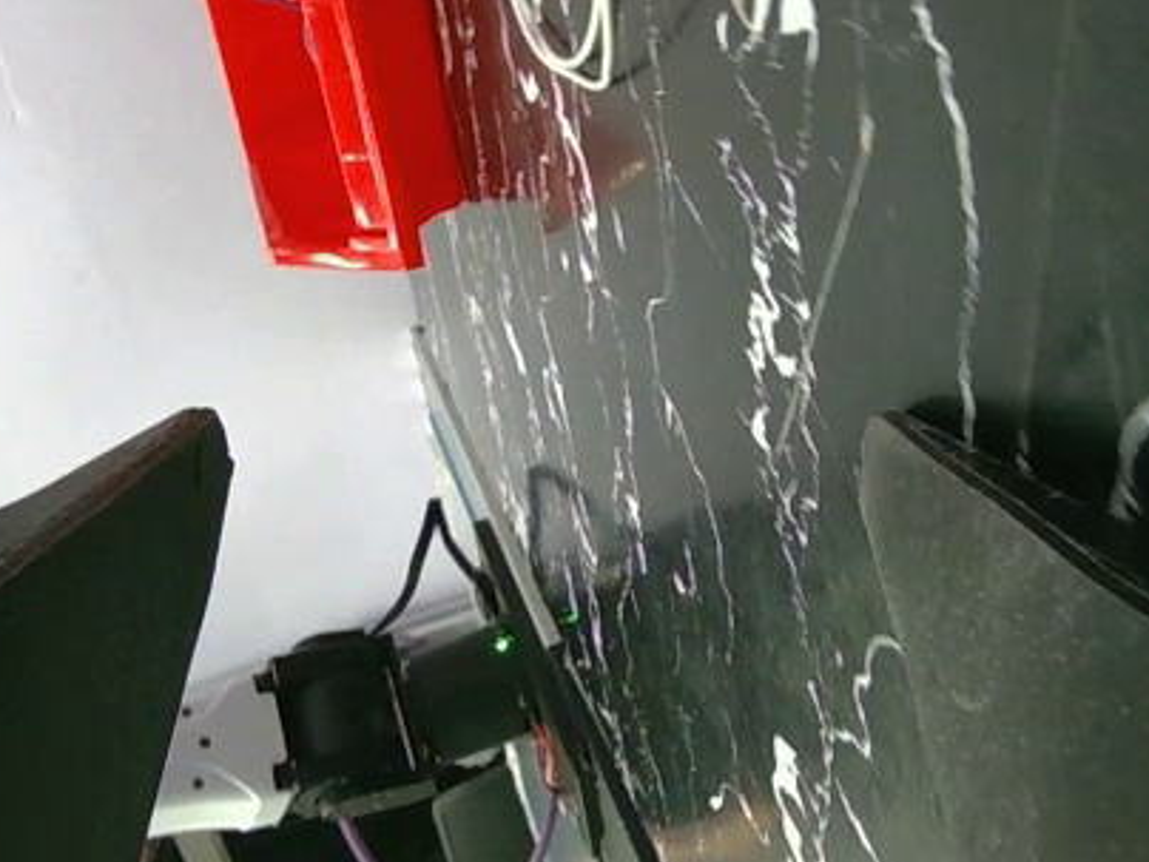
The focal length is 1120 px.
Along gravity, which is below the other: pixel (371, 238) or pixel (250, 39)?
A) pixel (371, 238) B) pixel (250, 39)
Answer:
A
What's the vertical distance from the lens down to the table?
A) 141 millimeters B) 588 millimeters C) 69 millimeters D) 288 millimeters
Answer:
C
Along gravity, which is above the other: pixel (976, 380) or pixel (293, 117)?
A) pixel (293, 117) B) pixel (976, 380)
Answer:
A
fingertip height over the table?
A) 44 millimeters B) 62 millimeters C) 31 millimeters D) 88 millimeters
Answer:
A
